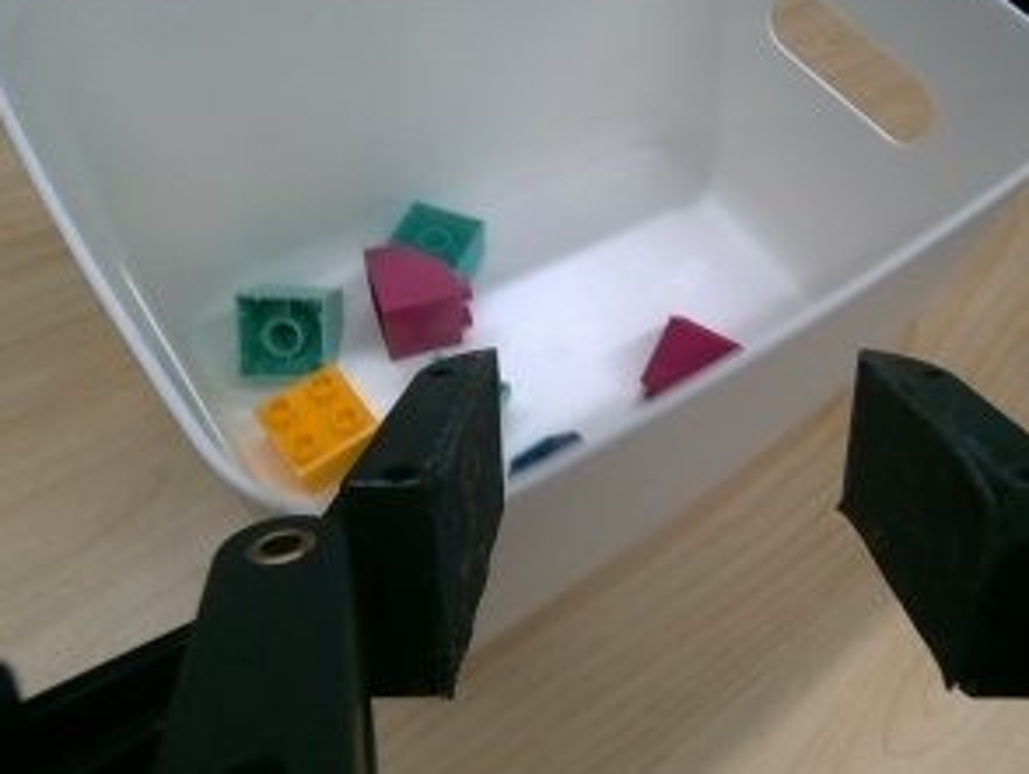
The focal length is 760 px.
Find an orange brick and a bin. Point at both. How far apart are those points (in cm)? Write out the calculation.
Orange brick: pixel (313, 422), depth: about 25.8 cm
Bin: pixel (299, 89), depth: about 24.9 cm
Gap across the image: about 11.0 cm
Depth gap = 25.8 - 24.9 = 0.9 cm
Straight-line distance = sqrt(gap across the image^2 + depth gap^2) = sqrt(11.0^2 + 0.9^2) = 11.0 cm
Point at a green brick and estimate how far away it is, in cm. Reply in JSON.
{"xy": [288, 327], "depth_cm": 28.0}
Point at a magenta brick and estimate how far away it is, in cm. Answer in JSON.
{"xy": [414, 295], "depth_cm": 27.5}
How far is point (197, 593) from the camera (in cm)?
24.6
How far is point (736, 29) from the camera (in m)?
0.32
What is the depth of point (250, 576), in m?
0.06
